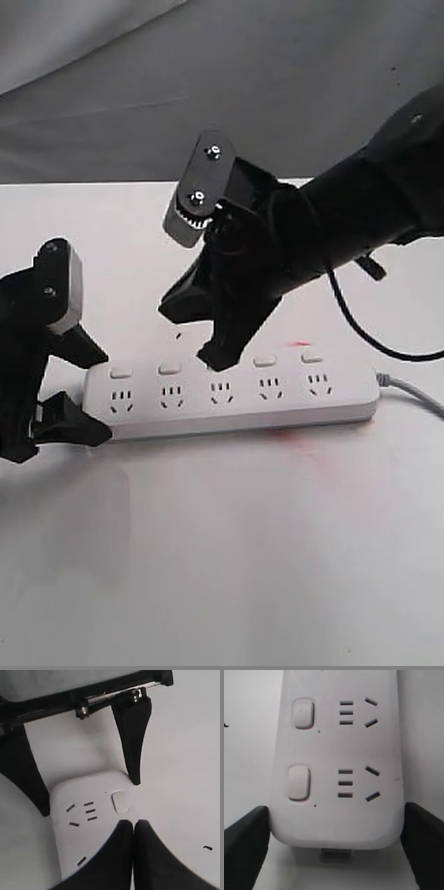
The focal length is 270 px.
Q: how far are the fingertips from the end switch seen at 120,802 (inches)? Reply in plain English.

Distance from the fingertips to the end switch seen at 120,802: 4.0 inches.

